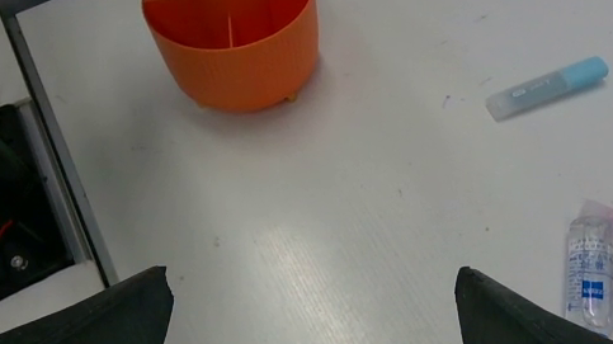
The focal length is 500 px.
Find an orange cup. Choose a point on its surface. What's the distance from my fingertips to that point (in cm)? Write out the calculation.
Where the fingertips would meet: at (311, 280), depth ≈ 14.9 cm
Orange cup: at (236, 42), depth ≈ 42.6 cm
Forward = object depth - fingertip depth = 42.6 - 14.9 = 27.7 cm
Right of the fingertips ≈ -7.5 cm
Down from the fingertips ≈ -16.8 cm
Total distance = sqrt(forward^2 + right^2 + down^2) = sqrt(27.7^2 + (-7.5)^2 + (-16.8)^2) = 33.3 cm
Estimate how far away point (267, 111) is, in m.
0.477
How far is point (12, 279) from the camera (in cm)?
40.0
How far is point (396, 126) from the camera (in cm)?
46.0
